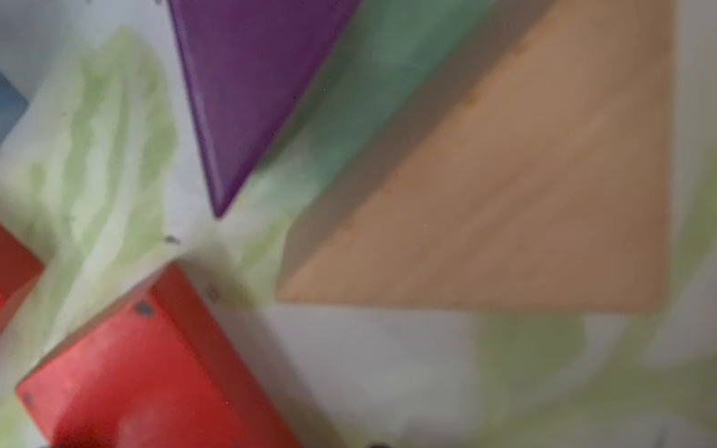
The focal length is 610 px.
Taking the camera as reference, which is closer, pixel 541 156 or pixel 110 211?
pixel 541 156

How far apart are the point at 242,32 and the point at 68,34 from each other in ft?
0.15

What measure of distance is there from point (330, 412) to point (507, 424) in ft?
0.09

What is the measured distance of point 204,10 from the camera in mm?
66

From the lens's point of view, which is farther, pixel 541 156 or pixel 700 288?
pixel 700 288

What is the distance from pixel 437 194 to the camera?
0.243ft

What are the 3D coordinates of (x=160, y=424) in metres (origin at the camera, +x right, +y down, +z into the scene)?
(-0.031, 0.028, 0.093)

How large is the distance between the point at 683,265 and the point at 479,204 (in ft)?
0.15

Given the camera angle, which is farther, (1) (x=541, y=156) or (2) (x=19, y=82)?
(2) (x=19, y=82)

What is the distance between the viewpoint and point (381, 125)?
10.0 cm

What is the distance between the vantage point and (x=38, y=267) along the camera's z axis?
10.1 cm

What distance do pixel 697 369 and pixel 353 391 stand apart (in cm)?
5.1

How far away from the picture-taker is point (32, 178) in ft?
0.33

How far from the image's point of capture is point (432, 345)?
10.9cm

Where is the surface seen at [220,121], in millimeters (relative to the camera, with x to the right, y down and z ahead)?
(-16, -11, 69)

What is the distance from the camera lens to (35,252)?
4.05 inches

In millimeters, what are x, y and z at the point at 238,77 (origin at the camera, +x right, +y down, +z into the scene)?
(-14, -16, 69)

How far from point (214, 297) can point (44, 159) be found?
3.8cm

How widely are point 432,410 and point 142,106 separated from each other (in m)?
0.07

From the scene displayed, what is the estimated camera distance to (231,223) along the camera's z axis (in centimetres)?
10.3

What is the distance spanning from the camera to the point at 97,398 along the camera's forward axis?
91 mm
